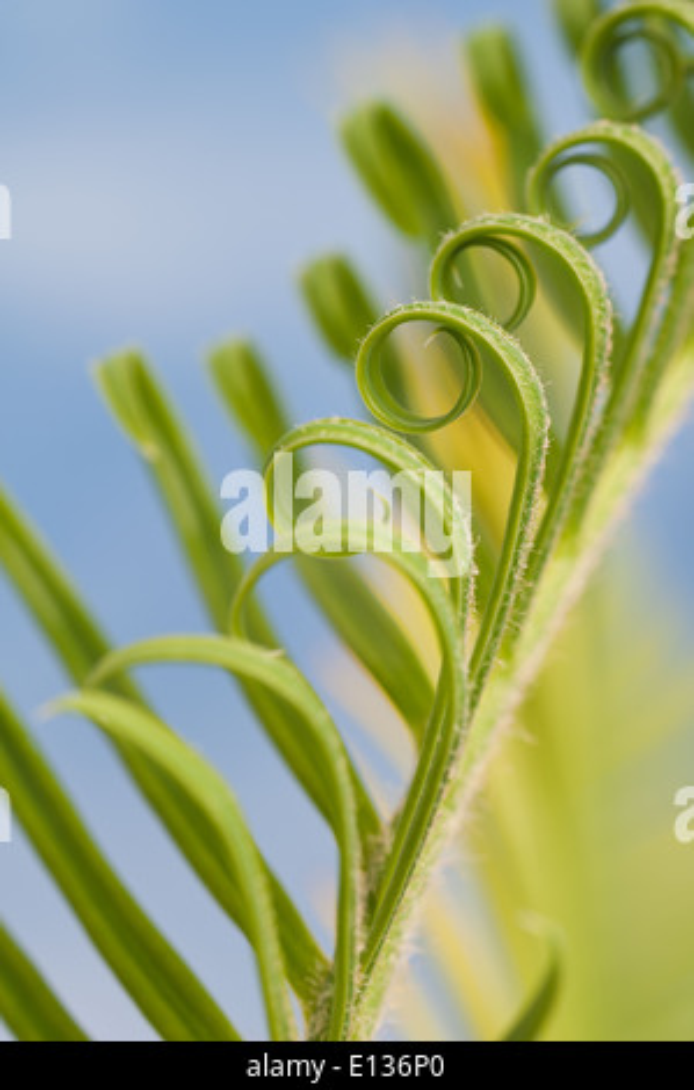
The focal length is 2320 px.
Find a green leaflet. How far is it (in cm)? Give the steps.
Pixel: (203, 536)
Opposite edges: (124, 355), (323, 810)
Size in pixels = sqrt((323 - 124)^2 + (810 - 355)^2) = 497 px
Physical size: about 5.0 cm
Distance = focal length * physical size / size in pixels = 2320 * 5.0 / 497 = 23.3 cm
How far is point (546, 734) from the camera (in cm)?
26.1
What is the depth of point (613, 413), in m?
0.216
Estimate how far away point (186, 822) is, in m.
0.211
